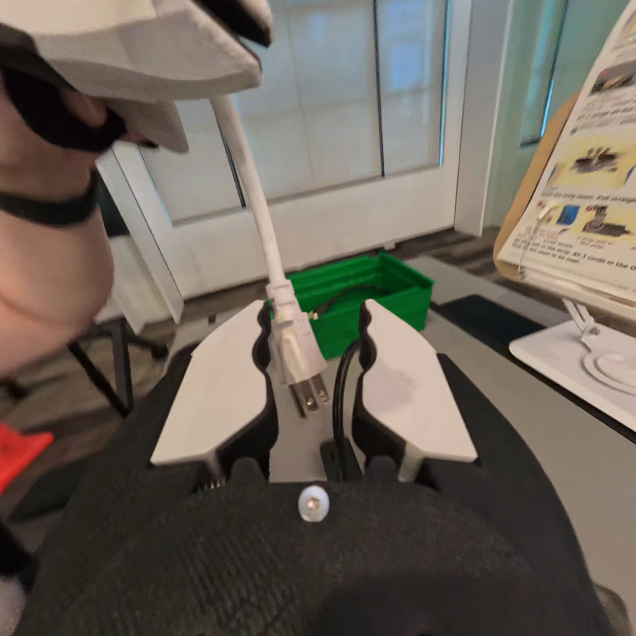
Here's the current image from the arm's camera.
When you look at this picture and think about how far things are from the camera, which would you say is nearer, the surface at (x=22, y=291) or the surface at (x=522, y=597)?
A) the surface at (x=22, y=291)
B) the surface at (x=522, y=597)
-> B
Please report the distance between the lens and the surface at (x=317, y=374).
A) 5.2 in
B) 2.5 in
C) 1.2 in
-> A
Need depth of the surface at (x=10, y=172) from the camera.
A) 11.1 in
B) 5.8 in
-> B
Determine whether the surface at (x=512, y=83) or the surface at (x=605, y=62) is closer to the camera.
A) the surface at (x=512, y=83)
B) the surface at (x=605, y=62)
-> B
